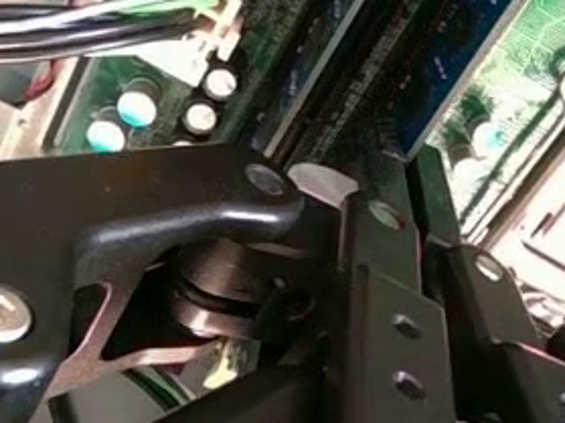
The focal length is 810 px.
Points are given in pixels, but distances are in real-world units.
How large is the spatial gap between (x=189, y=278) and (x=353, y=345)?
34mm

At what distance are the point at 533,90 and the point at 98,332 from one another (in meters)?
0.11

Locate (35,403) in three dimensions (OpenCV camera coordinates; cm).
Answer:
(-2.3, 1.8, 7.4)

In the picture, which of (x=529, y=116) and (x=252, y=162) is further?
(x=529, y=116)

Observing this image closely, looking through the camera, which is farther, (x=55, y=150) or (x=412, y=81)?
(x=55, y=150)

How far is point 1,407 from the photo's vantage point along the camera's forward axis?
7.1 cm

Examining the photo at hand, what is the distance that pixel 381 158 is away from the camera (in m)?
0.15

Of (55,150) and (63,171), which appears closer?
(63,171)

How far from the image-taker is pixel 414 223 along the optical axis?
0.424 feet

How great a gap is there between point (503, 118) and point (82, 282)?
0.362 ft

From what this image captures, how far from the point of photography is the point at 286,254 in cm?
11.6

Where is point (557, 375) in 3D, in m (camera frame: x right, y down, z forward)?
(0.035, 0.021, 0.099)

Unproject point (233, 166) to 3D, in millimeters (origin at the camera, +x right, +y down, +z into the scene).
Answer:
(-7, -6, 118)

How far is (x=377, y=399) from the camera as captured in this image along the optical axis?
81 mm

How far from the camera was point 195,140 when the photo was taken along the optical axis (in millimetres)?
166

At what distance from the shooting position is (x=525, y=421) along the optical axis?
9.0 centimetres

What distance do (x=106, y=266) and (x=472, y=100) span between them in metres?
0.10

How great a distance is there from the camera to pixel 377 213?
126 millimetres

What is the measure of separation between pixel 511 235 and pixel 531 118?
28 millimetres

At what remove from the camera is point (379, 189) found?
0.447 feet

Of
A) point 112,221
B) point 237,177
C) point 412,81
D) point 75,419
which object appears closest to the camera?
point 112,221

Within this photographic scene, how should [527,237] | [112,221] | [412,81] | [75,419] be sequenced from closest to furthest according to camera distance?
[112,221]
[412,81]
[527,237]
[75,419]

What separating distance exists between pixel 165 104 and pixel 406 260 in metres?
0.07
